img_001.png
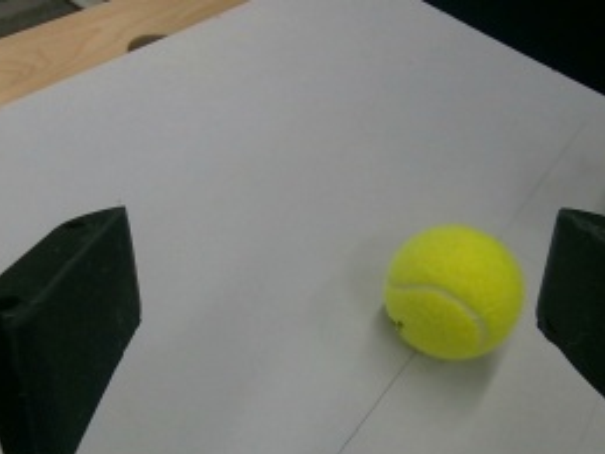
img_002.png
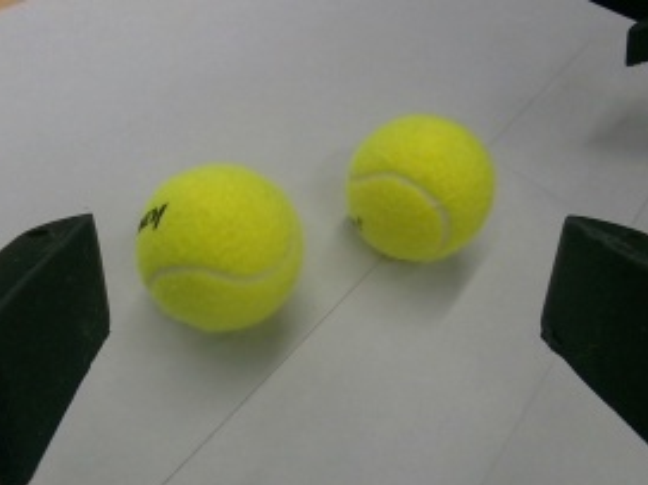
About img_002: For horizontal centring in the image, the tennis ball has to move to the right.
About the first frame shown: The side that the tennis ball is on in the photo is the right.
